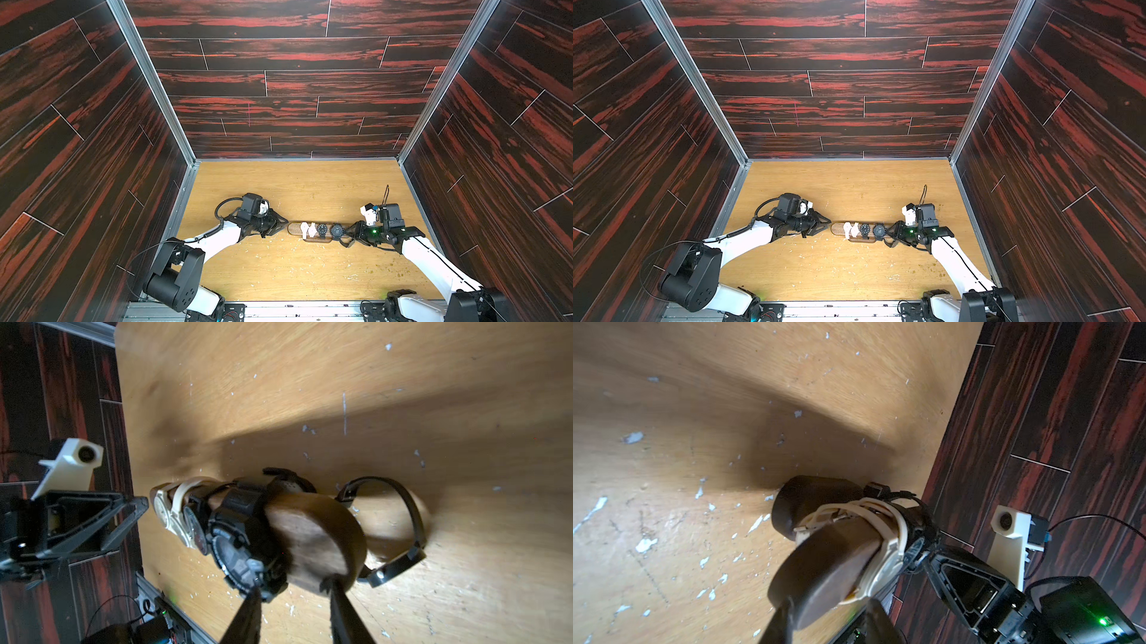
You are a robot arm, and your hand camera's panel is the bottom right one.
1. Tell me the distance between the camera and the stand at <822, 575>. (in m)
0.120m.
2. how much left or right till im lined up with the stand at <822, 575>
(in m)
0.001m to the left.
